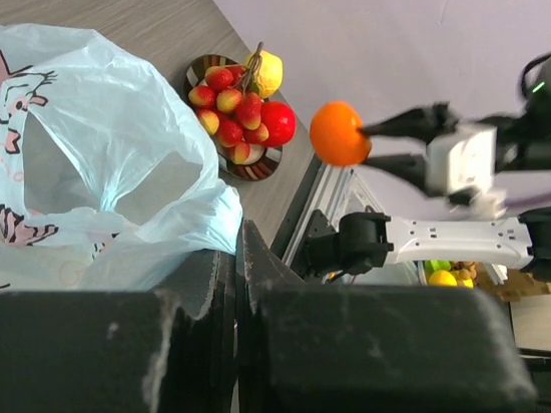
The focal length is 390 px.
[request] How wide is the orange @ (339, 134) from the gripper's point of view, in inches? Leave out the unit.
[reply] 2.4
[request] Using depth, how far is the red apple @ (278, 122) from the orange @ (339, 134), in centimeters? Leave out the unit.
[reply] 18.0
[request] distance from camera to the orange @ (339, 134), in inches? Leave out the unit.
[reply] 17.9
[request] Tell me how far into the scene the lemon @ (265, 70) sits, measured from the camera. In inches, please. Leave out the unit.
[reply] 25.1
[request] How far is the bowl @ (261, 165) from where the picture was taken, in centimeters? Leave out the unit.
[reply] 65.6
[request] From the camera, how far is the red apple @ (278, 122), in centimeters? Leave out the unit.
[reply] 62.2
